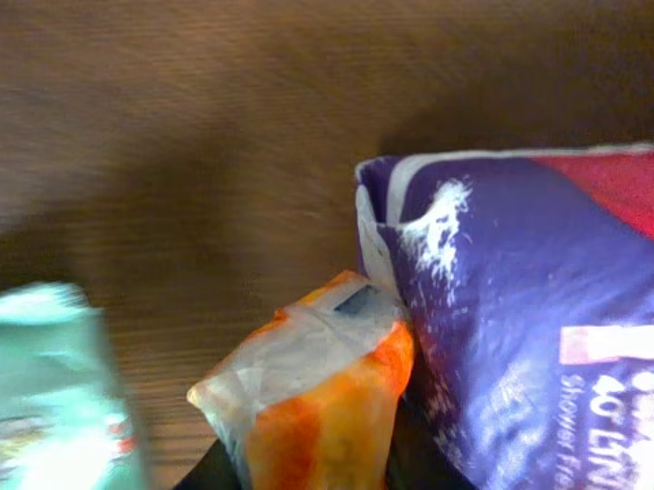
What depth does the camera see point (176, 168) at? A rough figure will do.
11 centimetres.

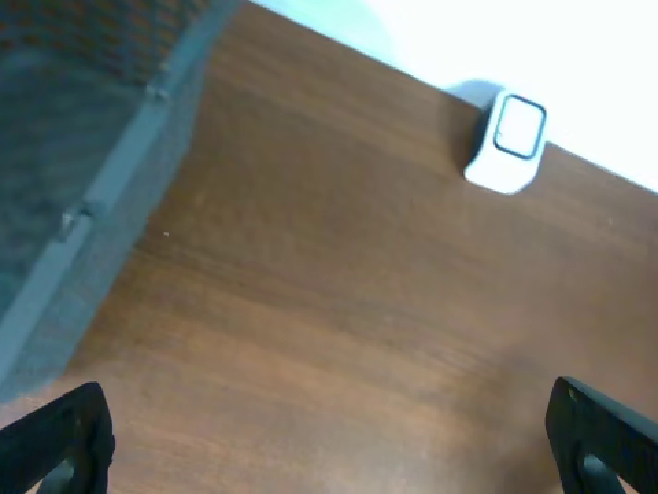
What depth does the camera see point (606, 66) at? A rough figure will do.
61 centimetres.

